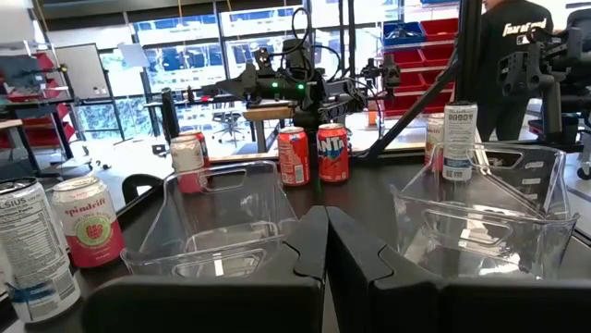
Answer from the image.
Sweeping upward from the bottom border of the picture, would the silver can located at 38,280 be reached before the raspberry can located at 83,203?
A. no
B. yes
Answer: B. yes
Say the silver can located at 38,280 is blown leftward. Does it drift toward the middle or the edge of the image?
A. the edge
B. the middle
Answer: A. the edge
